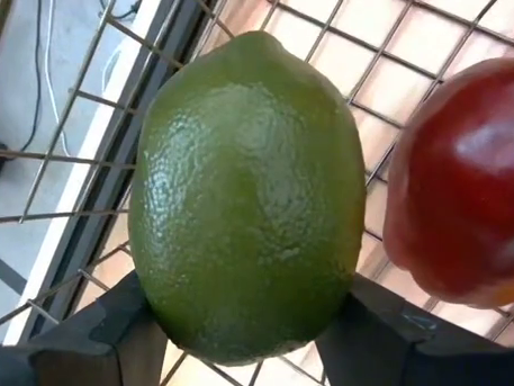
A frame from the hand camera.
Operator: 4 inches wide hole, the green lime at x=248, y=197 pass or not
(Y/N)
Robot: Y
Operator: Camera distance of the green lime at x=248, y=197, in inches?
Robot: roughly 2.6 inches
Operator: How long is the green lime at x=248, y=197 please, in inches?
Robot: roughly 2.8 inches
